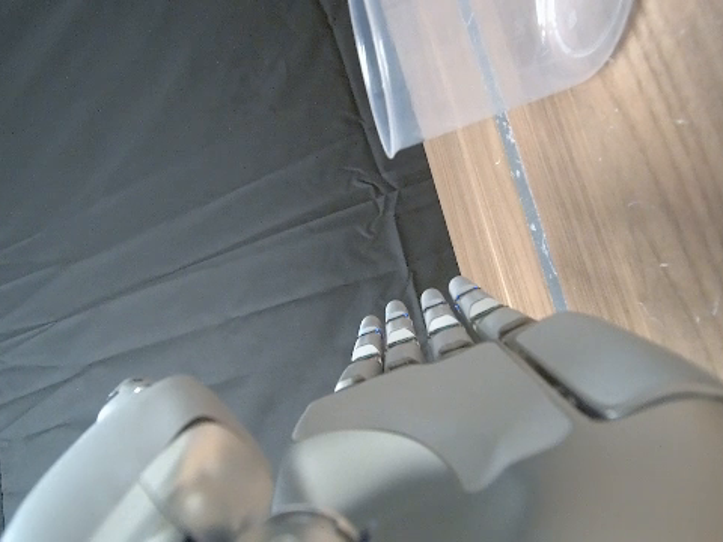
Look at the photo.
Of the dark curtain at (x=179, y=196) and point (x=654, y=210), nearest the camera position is point (x=654, y=210).
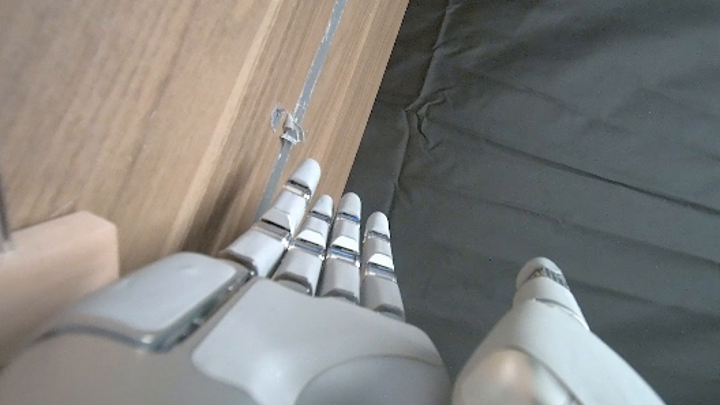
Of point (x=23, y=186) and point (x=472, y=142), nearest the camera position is point (x=23, y=186).
